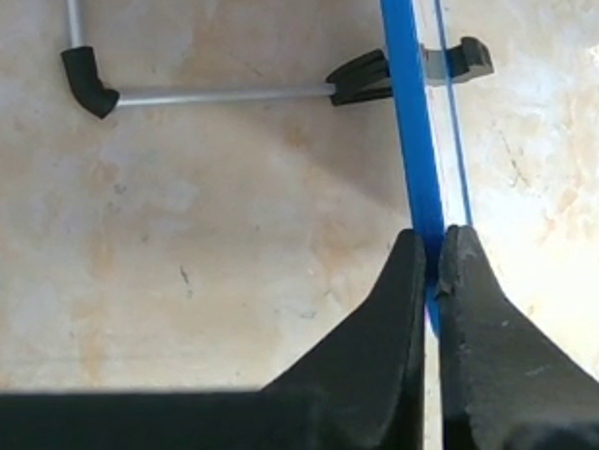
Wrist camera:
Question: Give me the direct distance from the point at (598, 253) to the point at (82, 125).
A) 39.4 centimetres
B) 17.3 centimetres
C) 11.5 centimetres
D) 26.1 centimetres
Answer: D) 26.1 centimetres

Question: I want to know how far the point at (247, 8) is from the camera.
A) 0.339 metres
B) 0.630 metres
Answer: A) 0.339 metres

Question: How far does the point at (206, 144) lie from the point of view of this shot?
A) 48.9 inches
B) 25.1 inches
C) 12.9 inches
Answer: C) 12.9 inches

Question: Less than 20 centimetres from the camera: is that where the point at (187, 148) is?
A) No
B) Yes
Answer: A) No

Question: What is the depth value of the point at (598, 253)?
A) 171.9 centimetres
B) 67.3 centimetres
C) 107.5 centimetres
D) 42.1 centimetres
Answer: D) 42.1 centimetres

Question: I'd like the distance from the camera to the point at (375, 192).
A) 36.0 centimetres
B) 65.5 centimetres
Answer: A) 36.0 centimetres

